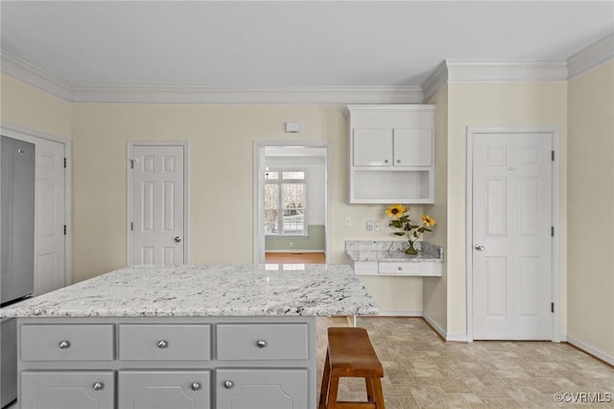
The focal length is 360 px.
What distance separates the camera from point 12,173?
2.91 meters

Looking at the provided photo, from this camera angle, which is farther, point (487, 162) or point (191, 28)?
point (487, 162)

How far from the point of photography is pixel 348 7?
2492mm

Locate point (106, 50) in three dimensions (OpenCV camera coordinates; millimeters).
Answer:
(-1758, -1354, 3180)

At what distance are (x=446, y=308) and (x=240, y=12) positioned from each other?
10.3ft

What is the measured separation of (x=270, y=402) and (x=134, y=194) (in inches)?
133

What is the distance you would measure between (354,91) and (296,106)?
2.25ft

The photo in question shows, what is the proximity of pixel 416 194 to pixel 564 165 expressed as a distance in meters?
1.42

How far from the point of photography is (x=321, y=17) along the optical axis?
8.61ft

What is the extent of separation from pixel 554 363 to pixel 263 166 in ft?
11.2

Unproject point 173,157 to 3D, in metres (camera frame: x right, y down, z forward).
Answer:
(-1.56, -0.54, 4.23)

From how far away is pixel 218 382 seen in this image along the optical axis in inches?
63.0

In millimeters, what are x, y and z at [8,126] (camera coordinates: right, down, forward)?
(-2734, -715, 3309)

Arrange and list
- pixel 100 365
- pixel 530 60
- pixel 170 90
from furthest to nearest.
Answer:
pixel 170 90 → pixel 530 60 → pixel 100 365

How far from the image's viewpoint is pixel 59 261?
4.03 m

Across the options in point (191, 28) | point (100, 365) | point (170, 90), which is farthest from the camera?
point (170, 90)

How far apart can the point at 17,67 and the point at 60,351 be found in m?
3.12

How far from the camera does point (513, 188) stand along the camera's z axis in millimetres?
3469

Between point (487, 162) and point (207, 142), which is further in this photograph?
point (207, 142)

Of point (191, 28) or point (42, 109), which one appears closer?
point (191, 28)

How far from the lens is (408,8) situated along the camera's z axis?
2502 mm

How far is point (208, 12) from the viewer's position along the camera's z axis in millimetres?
2572

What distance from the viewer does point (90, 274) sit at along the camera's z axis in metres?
4.24
